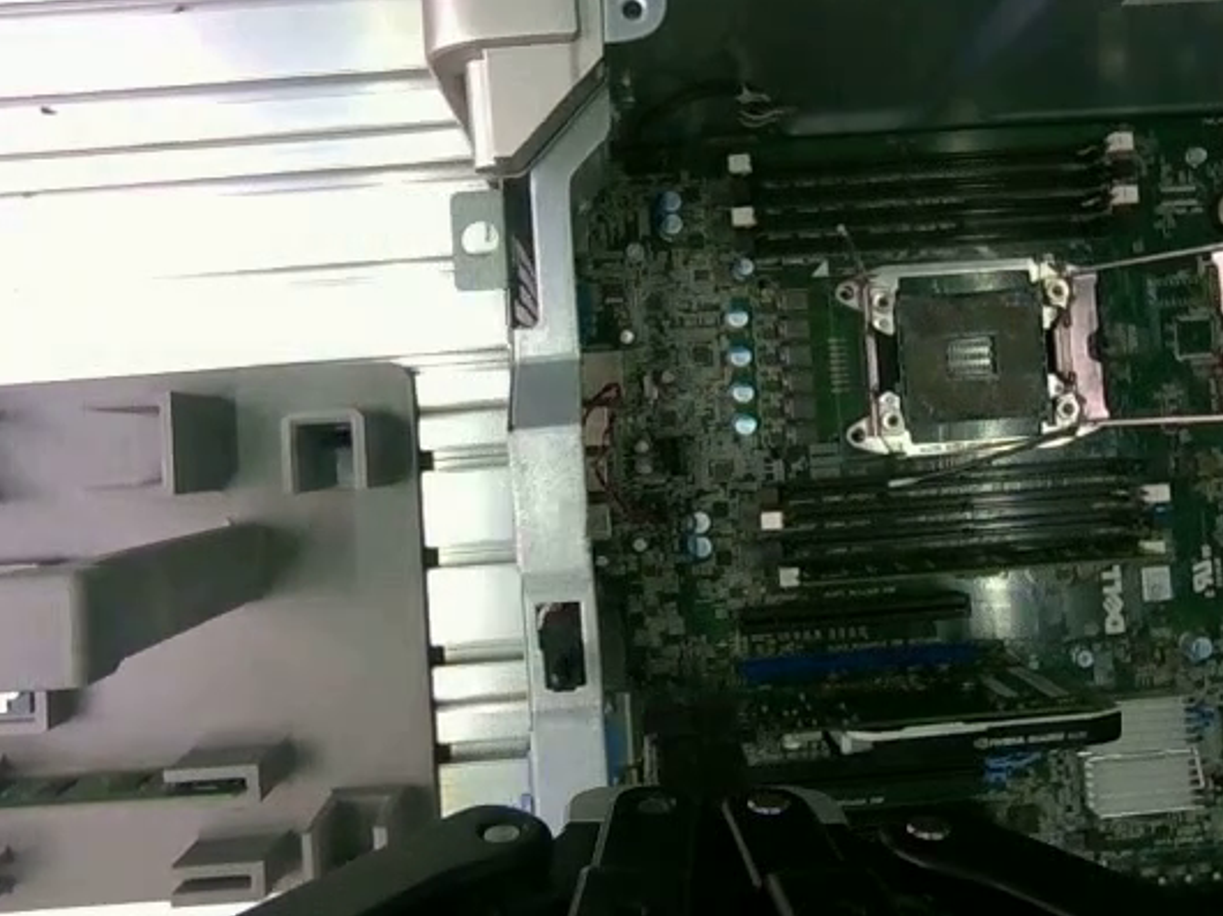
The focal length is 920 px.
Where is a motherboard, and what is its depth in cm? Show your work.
Location: (956, 460)
Endpoints: (948, 133), (978, 801)
Apparent size = sqrt((978 - 948)^2 + (801 - 133)^2) = 669 px
True size ≈ 26.3 cm
Distance from the camera = focal length * true size / apparent size = 920 * 26.3 / 669 = 36.2 cm
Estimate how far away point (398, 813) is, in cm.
35.2
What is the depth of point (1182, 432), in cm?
36.2
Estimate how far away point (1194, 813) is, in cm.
35.6
